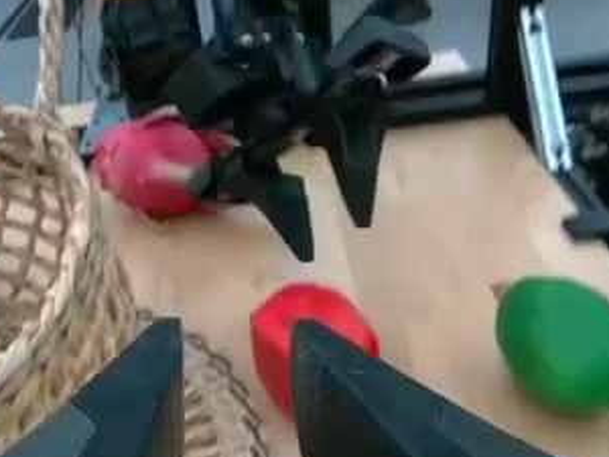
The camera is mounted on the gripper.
Can you see whether the surface at (141, 299) or the surface at (43, 68) is farther from the camera?
A) the surface at (141, 299) B) the surface at (43, 68)
Answer: A
Which has the larger distance to the camera, the surface at (433, 348) or the surface at (197, 214)?
A) the surface at (433, 348) B) the surface at (197, 214)
Answer: B
Determine whether the surface at (57, 246) is located at a distance greater than 600 millimetres from the camera.
A) Yes B) No
Answer: B
Determine the distance from the surface at (283, 214) to the surface at (141, 299).
A) 45 millimetres B) 156 millimetres C) 83 millimetres D) 24 millimetres
Answer: B
Which lies at the greater depth: the surface at (283, 214) or the surface at (595, 222)?
A) the surface at (595, 222) B) the surface at (283, 214)
Answer: A
